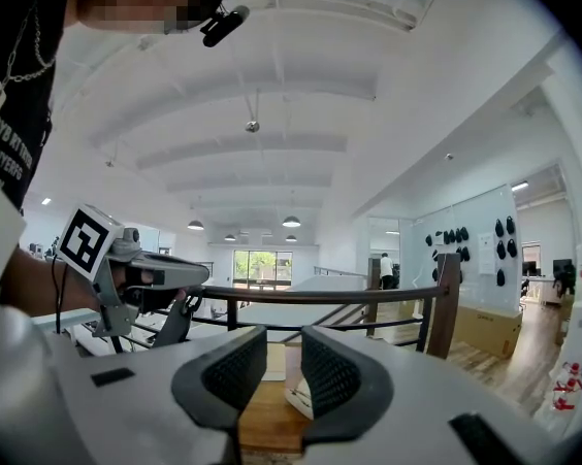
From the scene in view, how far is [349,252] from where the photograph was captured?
3.602 meters

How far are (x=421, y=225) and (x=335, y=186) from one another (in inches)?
91.20

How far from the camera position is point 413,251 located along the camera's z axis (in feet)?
10.756

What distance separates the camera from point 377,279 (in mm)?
2159

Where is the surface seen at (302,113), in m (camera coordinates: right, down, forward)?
(0.211, -2.059, 2.393)

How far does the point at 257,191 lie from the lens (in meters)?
4.741

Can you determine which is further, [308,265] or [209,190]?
[308,265]

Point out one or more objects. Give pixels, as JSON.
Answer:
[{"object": "case", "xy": [296, 400]}]

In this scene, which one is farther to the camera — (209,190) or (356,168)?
(209,190)

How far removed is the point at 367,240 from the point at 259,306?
103.81 inches

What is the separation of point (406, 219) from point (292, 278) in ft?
13.025

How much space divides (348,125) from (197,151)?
3.191 meters

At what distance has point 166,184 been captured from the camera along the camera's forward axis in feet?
13.575

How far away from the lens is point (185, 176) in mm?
3951

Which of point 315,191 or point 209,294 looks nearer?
point 209,294

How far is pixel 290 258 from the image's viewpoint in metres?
5.591

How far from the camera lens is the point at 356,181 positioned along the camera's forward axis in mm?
2675

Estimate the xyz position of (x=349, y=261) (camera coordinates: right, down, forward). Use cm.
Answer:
(139.7, 67.6, 357.0)
